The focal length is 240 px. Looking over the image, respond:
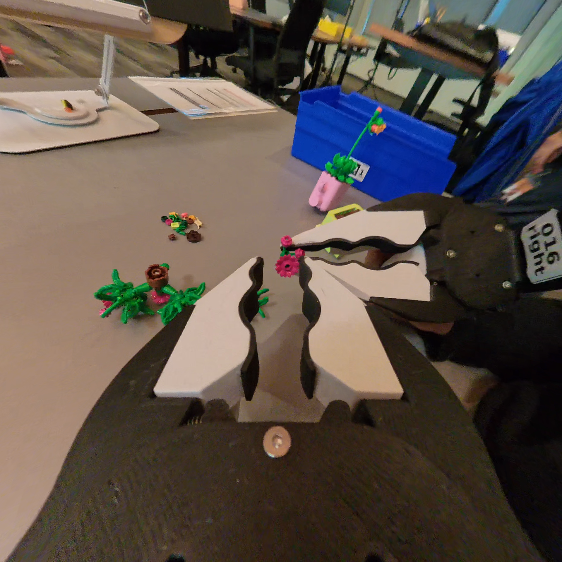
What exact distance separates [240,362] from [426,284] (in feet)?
0.461

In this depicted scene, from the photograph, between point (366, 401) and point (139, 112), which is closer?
point (366, 401)

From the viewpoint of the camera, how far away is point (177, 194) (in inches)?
12.25

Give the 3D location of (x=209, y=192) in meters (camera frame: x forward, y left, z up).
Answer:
(0.332, 0.101, 0.124)

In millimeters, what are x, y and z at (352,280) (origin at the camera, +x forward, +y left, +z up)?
(155, -47, 0)

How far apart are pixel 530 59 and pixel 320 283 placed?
6.920m

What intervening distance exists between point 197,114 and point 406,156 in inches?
16.27

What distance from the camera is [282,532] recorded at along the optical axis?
3.9cm

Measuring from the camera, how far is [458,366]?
10.27 inches

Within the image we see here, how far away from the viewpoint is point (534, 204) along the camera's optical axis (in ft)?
3.391

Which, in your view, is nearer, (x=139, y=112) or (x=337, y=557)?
(x=337, y=557)

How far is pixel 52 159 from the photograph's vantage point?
11.57 inches

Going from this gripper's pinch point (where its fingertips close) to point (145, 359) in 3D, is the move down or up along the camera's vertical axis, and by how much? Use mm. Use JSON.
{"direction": "down", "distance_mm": 38}

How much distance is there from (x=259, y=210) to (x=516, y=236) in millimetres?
269

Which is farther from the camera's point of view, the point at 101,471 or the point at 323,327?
the point at 323,327

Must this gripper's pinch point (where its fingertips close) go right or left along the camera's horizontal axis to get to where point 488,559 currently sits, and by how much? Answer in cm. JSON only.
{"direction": "right", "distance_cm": 3.2}

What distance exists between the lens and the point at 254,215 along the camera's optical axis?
0.326 m

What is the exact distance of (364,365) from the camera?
0.233 feet

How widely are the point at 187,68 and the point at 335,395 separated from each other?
2802mm

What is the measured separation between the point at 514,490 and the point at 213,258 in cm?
30.2

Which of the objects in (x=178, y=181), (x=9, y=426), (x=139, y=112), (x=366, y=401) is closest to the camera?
(x=366, y=401)

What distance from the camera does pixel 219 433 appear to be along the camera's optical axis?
0.169 feet

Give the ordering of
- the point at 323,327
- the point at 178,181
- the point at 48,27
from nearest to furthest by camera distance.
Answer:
the point at 323,327 → the point at 178,181 → the point at 48,27

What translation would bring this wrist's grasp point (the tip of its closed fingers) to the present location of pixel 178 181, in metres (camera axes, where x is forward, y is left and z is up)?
(0.177, 0.143, 0.124)

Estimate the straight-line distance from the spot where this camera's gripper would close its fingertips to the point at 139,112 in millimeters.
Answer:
483

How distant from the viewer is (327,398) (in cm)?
7.1

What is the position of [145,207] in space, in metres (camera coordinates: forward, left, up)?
(0.281, 0.162, 0.087)
